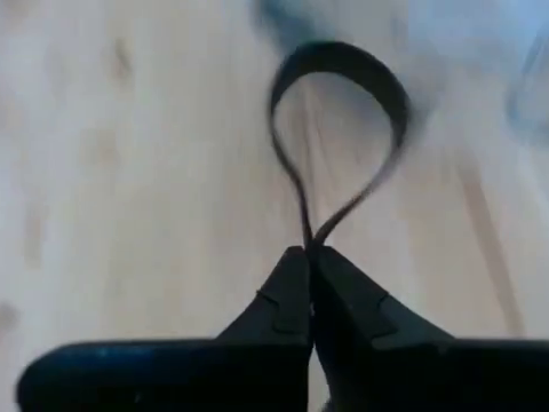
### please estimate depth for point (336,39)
28.9 cm.

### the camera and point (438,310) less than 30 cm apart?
Yes.

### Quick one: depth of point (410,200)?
23.3 cm.

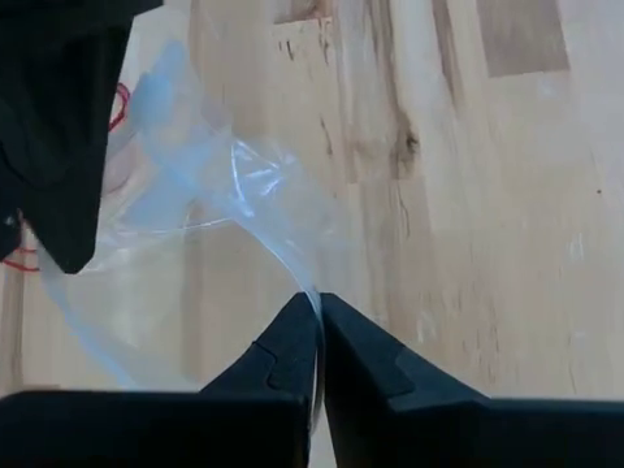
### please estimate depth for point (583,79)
25.1 cm.

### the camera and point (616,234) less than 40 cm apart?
Yes.

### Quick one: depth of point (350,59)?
26.4 cm.

